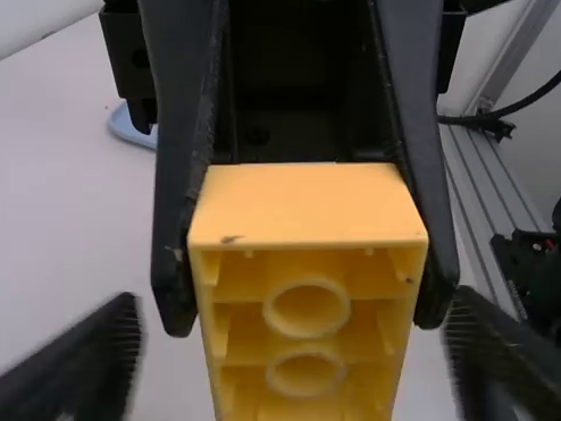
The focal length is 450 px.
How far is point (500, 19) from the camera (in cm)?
81.6
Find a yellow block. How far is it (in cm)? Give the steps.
Pixel: (308, 205)
Opposite edges: (195, 292), (418, 292)
Size in the image = 418 - 195 = 223 px
Physical size ≈ 3.3 cm
Distance from the camera = focal length * physical size / size in the image = 450 * 3.3 / 223 = 6.7 cm
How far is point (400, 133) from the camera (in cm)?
7.5
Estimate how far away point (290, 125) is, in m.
0.134
